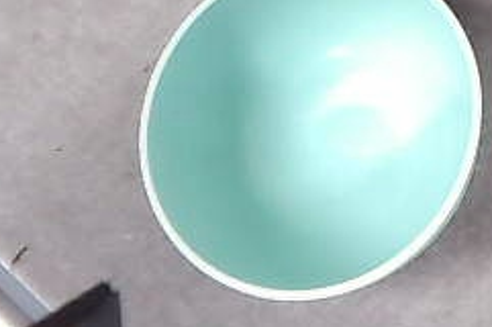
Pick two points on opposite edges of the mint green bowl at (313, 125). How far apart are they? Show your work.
Real size ≈ 12.0 cm
Edge pixels: (139, 125), (480, 125)
Size in the image = 480 - 139 = 341 px
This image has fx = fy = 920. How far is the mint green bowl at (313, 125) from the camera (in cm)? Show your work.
Distance from the camera = focal length × real size / size in the image = 920 × 12.0 / 341 = 32.4 cm
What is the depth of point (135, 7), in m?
0.403
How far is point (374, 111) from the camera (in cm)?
35.7
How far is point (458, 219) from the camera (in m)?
0.337
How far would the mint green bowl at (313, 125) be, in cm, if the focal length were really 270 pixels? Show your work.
Distance from the camera = focal length × real size / size in the image = 270 × 12.0 / 341 = 9.5 cm
